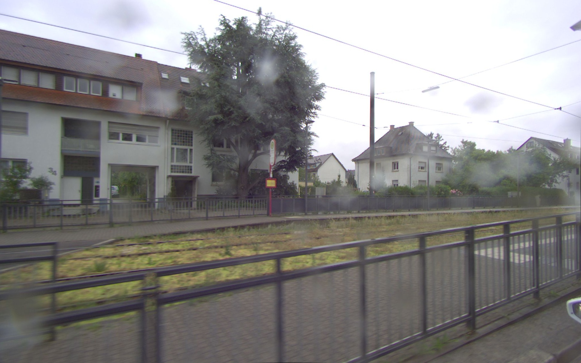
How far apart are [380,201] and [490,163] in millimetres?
35237

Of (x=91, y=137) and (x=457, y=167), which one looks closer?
(x=91, y=137)

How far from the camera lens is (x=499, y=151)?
42.9 m

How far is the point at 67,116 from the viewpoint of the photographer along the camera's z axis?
20398 mm

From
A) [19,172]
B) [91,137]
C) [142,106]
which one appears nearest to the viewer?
[19,172]

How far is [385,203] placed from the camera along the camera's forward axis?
18148 mm

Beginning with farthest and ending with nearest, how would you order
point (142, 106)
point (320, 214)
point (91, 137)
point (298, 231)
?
point (142, 106) → point (91, 137) → point (320, 214) → point (298, 231)

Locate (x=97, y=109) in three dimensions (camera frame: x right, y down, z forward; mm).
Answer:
(-13204, -4797, 20123)

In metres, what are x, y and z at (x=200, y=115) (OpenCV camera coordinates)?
(-6.16, -4.40, 19.90)

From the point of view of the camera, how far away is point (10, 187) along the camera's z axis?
17863 mm

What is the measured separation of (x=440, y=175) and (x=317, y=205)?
3848cm

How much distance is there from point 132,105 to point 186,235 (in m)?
15.8

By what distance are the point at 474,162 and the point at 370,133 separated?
2496cm

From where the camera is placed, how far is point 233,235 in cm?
938

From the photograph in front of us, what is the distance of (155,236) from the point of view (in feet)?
29.7

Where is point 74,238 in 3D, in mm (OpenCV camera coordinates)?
(-6125, 1477, 8358)

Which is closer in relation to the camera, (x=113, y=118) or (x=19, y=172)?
(x=19, y=172)

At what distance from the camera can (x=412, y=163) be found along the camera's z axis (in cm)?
4646

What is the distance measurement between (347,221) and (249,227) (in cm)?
464

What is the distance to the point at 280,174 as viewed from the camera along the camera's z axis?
2511 cm

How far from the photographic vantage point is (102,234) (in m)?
8.96

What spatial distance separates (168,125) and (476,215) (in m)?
21.8

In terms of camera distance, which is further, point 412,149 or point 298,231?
point 412,149
